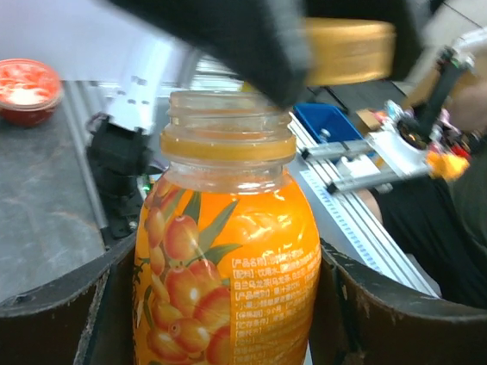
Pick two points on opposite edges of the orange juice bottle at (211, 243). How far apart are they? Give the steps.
Physical size ≈ 5.5 cm
Endpoints: (137, 243), (319, 243)
Apparent size = 319 - 137 = 182 px
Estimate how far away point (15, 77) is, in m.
0.593
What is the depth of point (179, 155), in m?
0.096
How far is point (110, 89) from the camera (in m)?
0.751
